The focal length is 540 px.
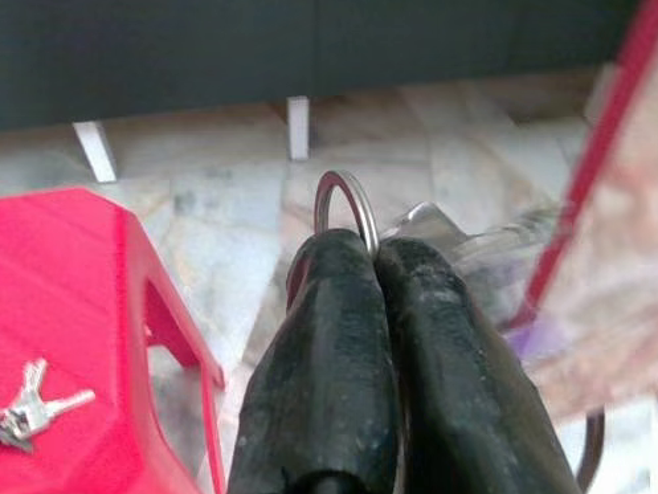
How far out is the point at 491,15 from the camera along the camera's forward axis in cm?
86.5

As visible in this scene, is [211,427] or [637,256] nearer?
[637,256]

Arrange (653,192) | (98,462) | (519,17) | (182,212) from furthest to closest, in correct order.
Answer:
(182,212) → (519,17) → (98,462) → (653,192)

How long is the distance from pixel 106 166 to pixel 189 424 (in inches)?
21.22

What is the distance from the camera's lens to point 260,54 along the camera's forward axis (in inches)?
33.36

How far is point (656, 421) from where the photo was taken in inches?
32.35

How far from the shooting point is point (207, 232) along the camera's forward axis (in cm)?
102.8

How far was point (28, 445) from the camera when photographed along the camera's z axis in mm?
303

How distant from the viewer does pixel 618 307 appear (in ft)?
1.19

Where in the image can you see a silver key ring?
[352,197]

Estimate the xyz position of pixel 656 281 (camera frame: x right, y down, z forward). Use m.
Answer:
(0.215, 0.023, 0.349)

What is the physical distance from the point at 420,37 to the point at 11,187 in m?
0.84

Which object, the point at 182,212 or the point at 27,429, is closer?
the point at 27,429

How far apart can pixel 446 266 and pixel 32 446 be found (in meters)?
0.31

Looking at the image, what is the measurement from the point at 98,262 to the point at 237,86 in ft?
1.80

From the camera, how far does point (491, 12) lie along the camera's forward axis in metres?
0.86

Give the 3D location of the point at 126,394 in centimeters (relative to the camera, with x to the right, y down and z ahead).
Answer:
(-12.6, 9.2, 33.7)

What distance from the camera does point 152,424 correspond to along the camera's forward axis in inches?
14.86
